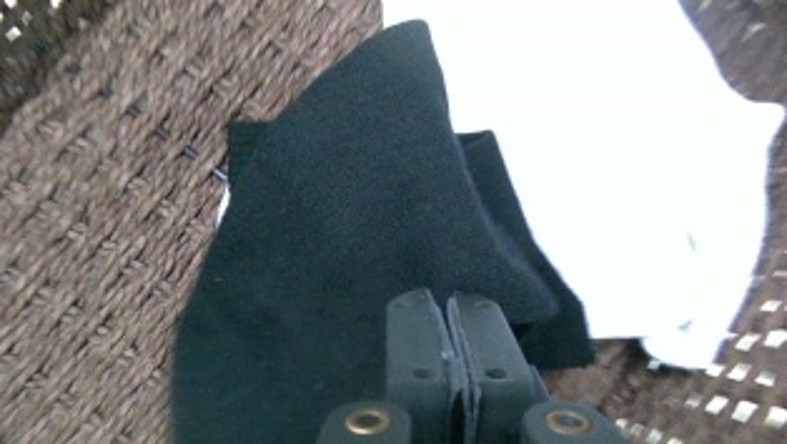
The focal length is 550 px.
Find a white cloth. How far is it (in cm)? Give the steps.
Pixel: (635, 141)
Edge pixels: (520, 200), (716, 68)
Apparent size = √((716 − 520)² + (200 − 68)²) = 236 px
Real size ≈ 9.3 cm
Distance from the camera = focal length × real size / apparent size = 550 × 9.3 / 236 = 21.7 cm
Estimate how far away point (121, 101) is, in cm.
19.2
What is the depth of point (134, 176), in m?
0.194
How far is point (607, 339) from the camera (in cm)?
21.5
